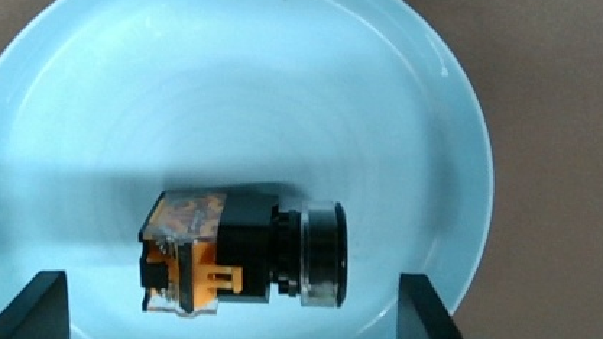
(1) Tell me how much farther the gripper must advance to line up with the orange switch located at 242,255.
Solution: Estimated 0.013 m.
